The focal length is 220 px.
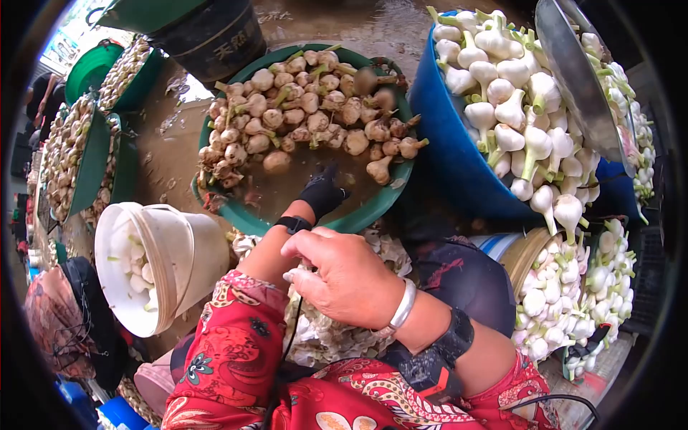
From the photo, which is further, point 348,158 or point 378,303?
point 348,158

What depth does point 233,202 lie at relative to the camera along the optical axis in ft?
1.654

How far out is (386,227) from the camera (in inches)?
24.13

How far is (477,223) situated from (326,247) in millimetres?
580

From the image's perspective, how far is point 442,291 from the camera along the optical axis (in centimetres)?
25.6

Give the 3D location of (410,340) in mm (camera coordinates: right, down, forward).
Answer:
(57, 112, 154)

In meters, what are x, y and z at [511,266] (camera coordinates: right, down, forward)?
(0.298, 0.105, 0.294)

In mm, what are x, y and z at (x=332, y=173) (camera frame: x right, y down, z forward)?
(-21, -69, 447)

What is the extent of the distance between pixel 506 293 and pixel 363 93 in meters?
0.511

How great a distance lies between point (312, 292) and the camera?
17.5 centimetres

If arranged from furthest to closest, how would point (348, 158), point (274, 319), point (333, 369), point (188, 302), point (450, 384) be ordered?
1. point (348, 158)
2. point (188, 302)
3. point (333, 369)
4. point (274, 319)
5. point (450, 384)

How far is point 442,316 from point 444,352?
0.036 meters

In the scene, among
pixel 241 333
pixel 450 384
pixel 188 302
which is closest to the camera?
pixel 450 384

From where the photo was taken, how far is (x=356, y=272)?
0.533 ft

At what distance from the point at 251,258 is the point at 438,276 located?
0.266m

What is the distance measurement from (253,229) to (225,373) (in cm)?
37.8

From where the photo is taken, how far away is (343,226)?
48.2 centimetres

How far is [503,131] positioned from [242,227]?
54.8cm

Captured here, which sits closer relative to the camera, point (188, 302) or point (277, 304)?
point (277, 304)

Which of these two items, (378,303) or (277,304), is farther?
(277,304)

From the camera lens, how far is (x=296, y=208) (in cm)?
35.4

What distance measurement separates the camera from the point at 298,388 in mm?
169

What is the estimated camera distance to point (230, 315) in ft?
0.625
